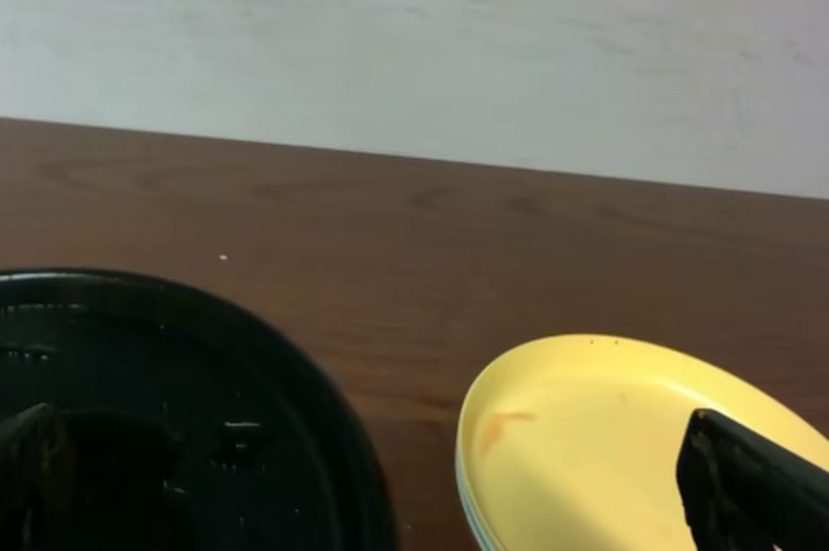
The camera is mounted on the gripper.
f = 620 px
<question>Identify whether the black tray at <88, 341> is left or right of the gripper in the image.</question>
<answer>Left for the black tray at <88, 341>.</answer>
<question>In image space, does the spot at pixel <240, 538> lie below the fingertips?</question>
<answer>Yes.</answer>
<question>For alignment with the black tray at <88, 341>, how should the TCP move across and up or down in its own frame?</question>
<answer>Move 6.4 inches left and 5.1 inches down.</answer>
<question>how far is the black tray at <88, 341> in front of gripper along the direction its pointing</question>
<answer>About 8.8 inches along the axis.</answer>
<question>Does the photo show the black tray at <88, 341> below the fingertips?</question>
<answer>No.</answer>
